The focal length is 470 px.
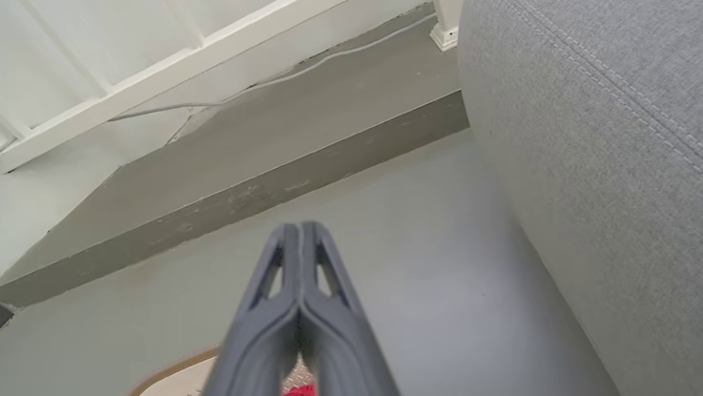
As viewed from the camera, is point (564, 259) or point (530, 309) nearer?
point (564, 259)

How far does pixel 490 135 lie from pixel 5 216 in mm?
896

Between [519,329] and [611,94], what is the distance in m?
0.318

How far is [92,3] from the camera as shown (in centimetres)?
87.8

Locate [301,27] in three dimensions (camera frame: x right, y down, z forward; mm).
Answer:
(-103, -359, 977)

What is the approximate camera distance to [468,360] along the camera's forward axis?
52.0cm

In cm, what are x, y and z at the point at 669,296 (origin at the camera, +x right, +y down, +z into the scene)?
(14.9, 4.6, 24.0)

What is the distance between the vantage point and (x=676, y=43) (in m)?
0.255

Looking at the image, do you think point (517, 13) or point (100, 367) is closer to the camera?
point (517, 13)

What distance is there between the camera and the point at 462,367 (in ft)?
1.692

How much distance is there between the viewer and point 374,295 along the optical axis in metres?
0.613

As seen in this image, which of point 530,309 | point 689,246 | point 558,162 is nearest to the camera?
point 689,246

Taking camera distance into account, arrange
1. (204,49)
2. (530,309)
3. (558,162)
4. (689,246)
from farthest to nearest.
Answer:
(204,49) > (530,309) > (558,162) > (689,246)

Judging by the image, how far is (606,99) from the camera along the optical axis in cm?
27.8

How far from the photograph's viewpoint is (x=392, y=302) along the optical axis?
59.9cm

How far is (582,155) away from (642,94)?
0.046 meters

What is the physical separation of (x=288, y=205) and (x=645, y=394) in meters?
0.580

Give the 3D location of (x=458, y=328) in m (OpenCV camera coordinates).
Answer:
(0.119, 0.147, 0.547)

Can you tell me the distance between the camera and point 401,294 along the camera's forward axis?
601mm

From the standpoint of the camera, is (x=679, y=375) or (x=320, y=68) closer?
(x=679, y=375)

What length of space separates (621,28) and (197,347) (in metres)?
0.610

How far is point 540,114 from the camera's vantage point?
334mm

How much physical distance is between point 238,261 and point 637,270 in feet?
1.932
